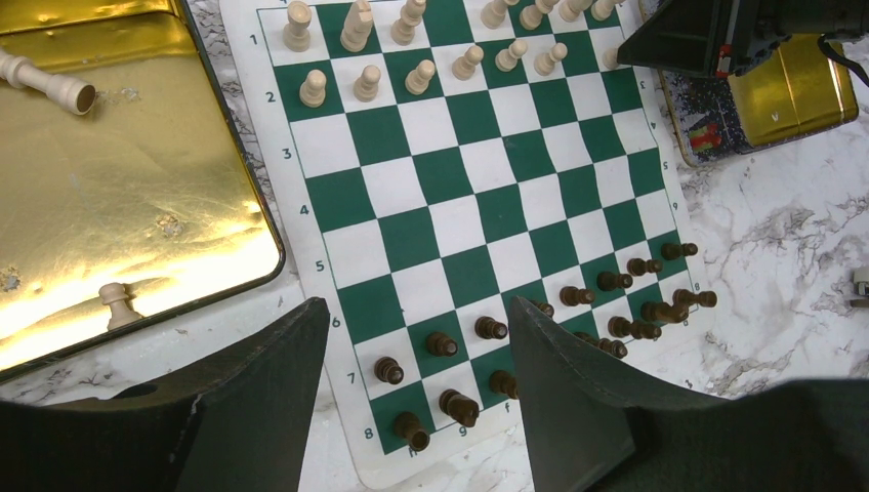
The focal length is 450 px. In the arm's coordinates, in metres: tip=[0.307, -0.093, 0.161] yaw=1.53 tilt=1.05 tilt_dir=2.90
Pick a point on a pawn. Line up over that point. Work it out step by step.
Pawn: pixel (547, 58)
Going straight down, the gripper lands at: (348, 311)
Gap right in the image ≈ 0.142 m
Gap up in the image ≈ 0.192 m
Image right, in the arm's axes = (cos(yaw), sin(yaw)) = (cos(1.53), sin(1.53)) = (0.041, 0.999)
Image up, in the arm's axes = (-sin(yaw), cos(yaw)) = (-0.999, 0.041)
Move = gap right × image right + gap up × image up = 0.142 × (0.041, 0.999) + 0.192 × (-0.999, 0.041) = (-0.186, 0.150) m
Goal = tip + move = (0.307, -0.093) + (-0.186, 0.150) = (0.121, 0.057) m
Length of the move = √((-0.186)² + 0.150²) = 0.239 m
Lined up before the move (within 0.02 m)? 0.239 ≥ 0.02, so no
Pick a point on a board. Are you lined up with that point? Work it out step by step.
Board: pixel (471, 192)
Going straight down, the gripper lands at: (348, 311)
Gap right in the image ≈ 0.086 m
Gap up in the image ≈ 0.086 m
Image right, in the arm's axes = (cos(yaw), sin(yaw)) = (cos(1.53), sin(1.53)) = (0.041, 0.999)
Image up, in the arm's axes = (-sin(yaw), cos(yaw)) = (-0.999, 0.041)
Move = gap right × image right + gap up × image up = 0.086 × (0.041, 0.999) + 0.086 × (-0.999, 0.041) = (-0.082, 0.089) m
Goal = tip + move = (0.307, -0.093) + (-0.082, 0.089) = (0.225, -0.004) m
Length of the move = √((-0.082)² + 0.089²) = 0.121 m
Lined up (within 0.02 m)? 0.121 ≥ 0.02, so no
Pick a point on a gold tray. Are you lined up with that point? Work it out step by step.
Gold tray: pixel (134, 209)
Going straight down, the gripper lands at: (348, 311)
Gap right in the image ≈ -0.121 m
Gap up in the image ≈ 0.055 m
Image right, in the arm's axes = (cos(yaw), sin(yaw)) = (cos(1.53), sin(1.53)) = (0.041, 0.999)
Image up, in the arm's axes = (-sin(yaw), cos(yaw)) = (-0.999, 0.041)
Move = gap right × image right + gap up × image up = -0.121 × (0.041, 0.999) + 0.055 × (-0.999, 0.041) = (-0.060, -0.119) m
Goal = tip + move = (0.307, -0.093) + (-0.060, -0.119) = (0.247, -0.212) m
Length of the move = √((-0.060)² + (-0.119)²) = 0.133 m
Lined up (within 0.02 m)? 0.133 ≥ 0.02, so no
